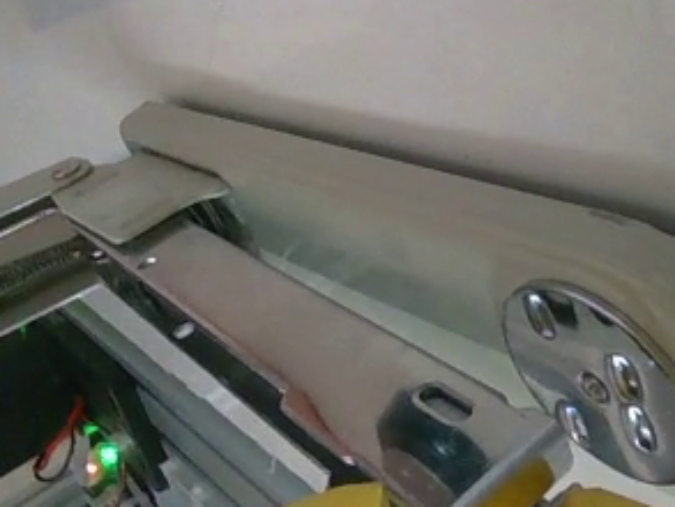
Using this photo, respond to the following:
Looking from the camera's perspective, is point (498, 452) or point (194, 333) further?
point (194, 333)

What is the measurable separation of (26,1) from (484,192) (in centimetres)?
18.7

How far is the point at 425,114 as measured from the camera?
122 mm

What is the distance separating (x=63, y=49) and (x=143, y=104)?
0.206 feet

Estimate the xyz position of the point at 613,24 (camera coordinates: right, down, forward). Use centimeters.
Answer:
(2.7, -2.3, 8.6)

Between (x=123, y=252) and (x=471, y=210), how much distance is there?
0.079 m

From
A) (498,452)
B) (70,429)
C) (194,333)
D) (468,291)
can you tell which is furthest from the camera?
(70,429)

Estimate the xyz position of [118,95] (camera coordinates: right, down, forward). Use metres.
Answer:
(-0.053, -0.039, 0.228)

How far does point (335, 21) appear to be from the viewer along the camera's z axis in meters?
0.130

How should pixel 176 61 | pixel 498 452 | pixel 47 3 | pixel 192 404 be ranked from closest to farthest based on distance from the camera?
pixel 498 452 < pixel 176 61 < pixel 47 3 < pixel 192 404

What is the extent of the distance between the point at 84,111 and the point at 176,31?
92 mm

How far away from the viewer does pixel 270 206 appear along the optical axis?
15.6cm

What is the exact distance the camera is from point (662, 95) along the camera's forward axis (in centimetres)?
8.6

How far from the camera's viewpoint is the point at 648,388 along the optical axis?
0.091 meters

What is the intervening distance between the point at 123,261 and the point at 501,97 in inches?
3.37

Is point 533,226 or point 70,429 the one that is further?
point 70,429

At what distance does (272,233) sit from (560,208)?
0.232 ft

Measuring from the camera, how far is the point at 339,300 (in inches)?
6.07

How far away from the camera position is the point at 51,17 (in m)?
0.244

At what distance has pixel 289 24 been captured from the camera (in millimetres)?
141

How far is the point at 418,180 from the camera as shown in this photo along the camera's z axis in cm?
12.3

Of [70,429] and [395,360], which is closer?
[395,360]

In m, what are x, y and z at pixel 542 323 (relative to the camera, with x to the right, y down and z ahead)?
(0.023, 0.008, 0.101)
